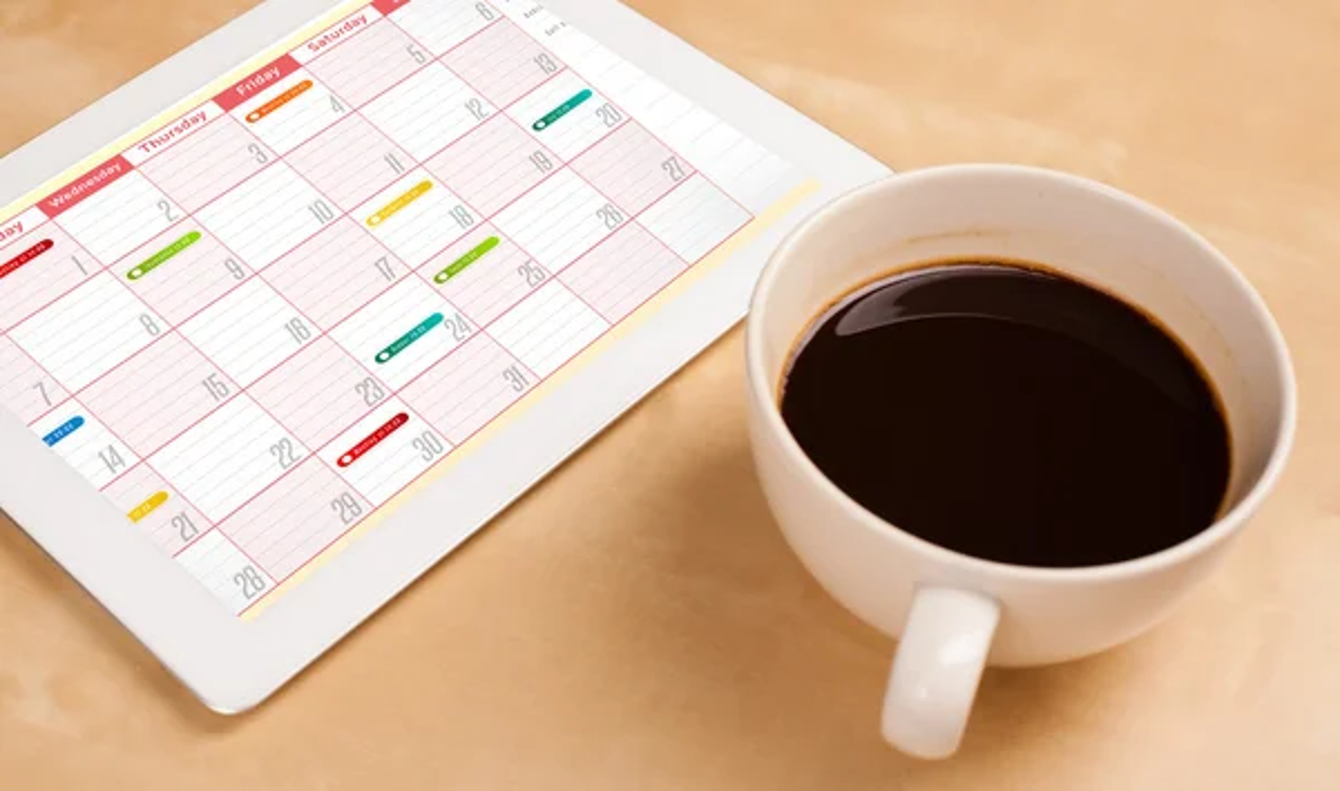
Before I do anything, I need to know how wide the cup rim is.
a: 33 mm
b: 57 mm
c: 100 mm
c
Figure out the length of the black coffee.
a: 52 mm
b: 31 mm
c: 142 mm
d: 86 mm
d
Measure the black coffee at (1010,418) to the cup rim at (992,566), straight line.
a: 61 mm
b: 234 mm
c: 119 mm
a
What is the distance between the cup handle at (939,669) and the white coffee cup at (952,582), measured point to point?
17 mm
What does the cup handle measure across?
15 mm
